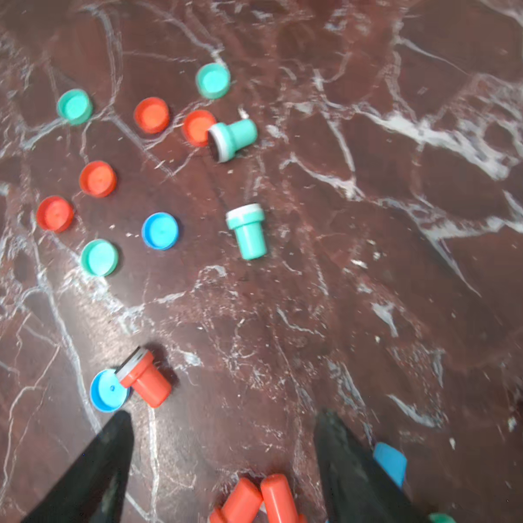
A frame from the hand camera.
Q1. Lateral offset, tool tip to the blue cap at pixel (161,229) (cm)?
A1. Around 5.0 centimeters left.

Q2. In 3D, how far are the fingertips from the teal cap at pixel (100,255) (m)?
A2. Around 0.174 meters to the teal cap at pixel (100,255).

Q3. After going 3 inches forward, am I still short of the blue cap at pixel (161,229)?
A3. yes

